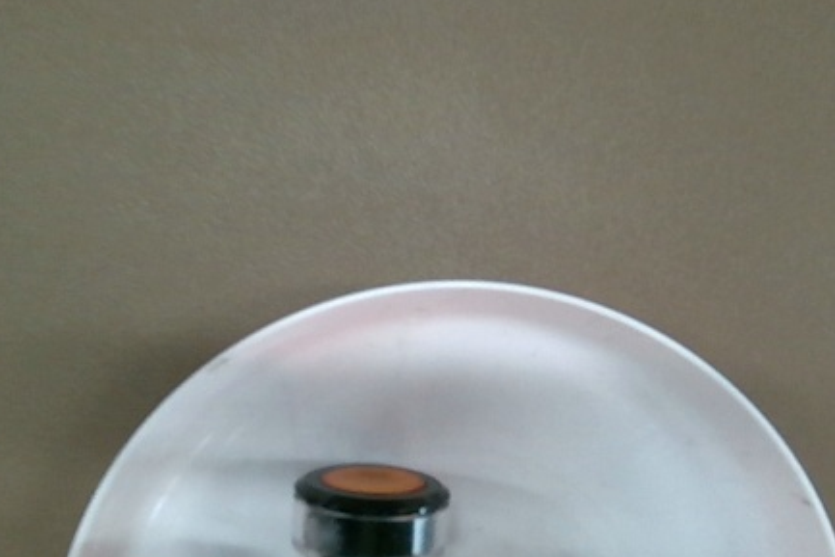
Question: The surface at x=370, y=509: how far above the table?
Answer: Its height is 3.1 cm.

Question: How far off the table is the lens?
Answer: The camera is at 18.3 cm.

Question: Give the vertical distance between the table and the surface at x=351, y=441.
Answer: It's 0.0 cm up.

